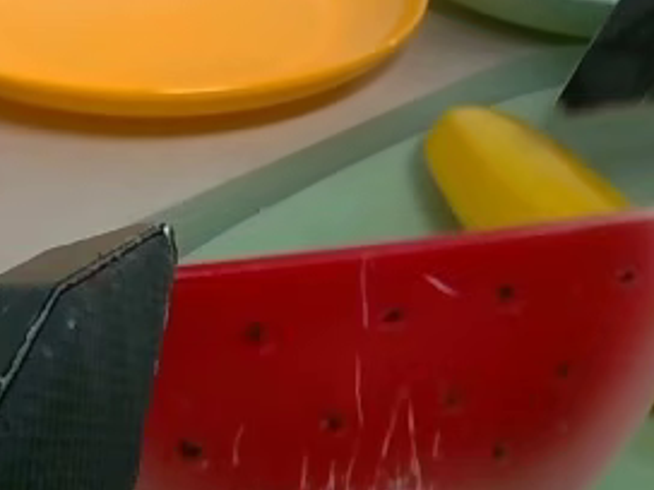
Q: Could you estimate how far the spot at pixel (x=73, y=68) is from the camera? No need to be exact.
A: 12 inches
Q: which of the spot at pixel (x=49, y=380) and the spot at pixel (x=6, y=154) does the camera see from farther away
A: The spot at pixel (x=6, y=154)
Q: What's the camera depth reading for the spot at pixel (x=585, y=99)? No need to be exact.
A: 9 inches
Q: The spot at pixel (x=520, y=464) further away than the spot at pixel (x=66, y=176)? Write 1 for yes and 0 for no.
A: 0
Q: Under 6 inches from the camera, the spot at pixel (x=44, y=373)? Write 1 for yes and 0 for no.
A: 1
